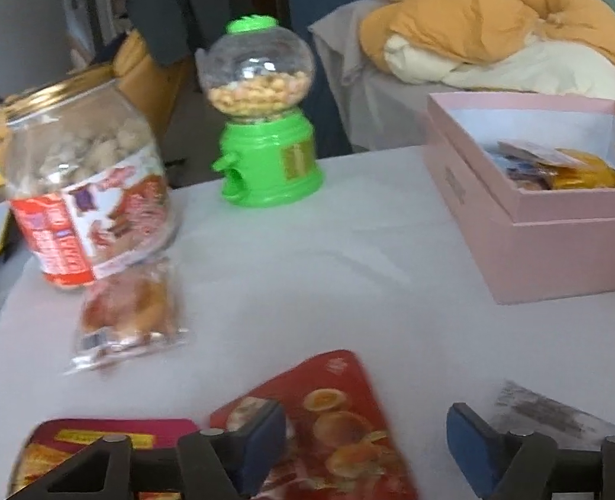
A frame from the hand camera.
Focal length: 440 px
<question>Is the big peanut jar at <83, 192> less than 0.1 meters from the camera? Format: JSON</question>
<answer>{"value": false}</answer>
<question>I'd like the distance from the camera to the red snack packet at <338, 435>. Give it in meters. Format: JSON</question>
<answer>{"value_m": 0.153}</answer>
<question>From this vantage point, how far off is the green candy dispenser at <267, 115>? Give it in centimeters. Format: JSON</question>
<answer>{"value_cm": 33.1}</answer>
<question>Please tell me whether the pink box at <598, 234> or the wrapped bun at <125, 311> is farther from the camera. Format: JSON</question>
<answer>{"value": "wrapped bun"}</answer>
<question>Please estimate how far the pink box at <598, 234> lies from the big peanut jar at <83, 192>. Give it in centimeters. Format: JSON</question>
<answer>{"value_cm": 30.0}</answer>
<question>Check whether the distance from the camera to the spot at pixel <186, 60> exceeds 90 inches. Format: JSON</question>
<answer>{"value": false}</answer>
